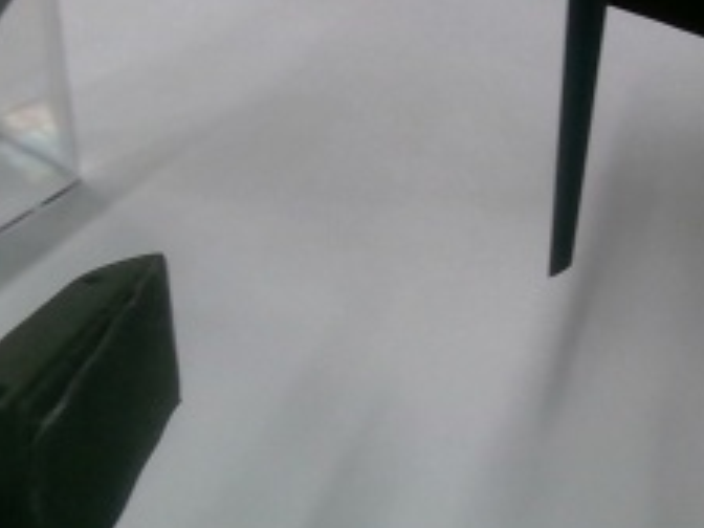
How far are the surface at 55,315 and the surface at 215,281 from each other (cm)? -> Straight line: 15.2 cm.
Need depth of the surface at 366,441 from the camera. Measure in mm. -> I'd say 194 mm.
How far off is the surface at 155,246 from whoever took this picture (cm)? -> 23.7 cm, roughly.
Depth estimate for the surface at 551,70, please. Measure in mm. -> It's about 380 mm away.
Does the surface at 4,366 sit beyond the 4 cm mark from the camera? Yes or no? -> yes
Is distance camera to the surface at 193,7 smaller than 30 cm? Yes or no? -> no
